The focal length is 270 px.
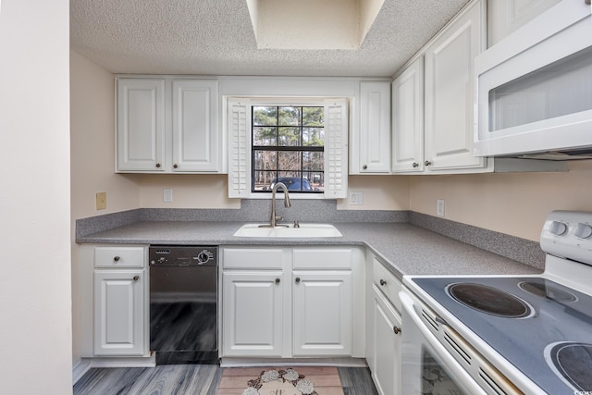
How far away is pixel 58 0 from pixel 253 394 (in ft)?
6.21

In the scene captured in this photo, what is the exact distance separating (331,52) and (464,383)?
1.72 meters

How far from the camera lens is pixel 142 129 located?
6.86 feet

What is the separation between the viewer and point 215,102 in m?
2.09

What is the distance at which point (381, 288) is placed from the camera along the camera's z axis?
144 centimetres

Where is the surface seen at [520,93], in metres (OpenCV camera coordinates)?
(0.67, -0.31, 0.81)

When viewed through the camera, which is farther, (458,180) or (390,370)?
(458,180)

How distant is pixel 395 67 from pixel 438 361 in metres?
1.83

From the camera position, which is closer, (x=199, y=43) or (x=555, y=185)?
(x=555, y=185)

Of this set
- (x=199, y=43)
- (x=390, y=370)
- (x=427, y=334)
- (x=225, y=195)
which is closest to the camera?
(x=427, y=334)

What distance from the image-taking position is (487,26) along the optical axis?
43.5 inches

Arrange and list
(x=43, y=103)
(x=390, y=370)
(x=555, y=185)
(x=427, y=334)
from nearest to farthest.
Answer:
1. (x=43, y=103)
2. (x=427, y=334)
3. (x=555, y=185)
4. (x=390, y=370)

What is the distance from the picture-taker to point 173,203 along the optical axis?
2.36m

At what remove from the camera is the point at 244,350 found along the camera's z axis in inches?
69.0

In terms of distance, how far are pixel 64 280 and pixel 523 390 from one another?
41.7 inches

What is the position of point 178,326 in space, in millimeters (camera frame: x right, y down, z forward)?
(-758, 826, 1755)

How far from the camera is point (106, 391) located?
1.61 m

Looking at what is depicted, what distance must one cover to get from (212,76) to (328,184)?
1233 mm

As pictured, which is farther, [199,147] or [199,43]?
[199,147]

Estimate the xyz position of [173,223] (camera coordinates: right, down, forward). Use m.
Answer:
(-1.02, 0.21, 2.27)

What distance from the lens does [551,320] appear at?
0.73m

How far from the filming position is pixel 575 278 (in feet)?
3.04

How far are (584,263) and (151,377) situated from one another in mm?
2221
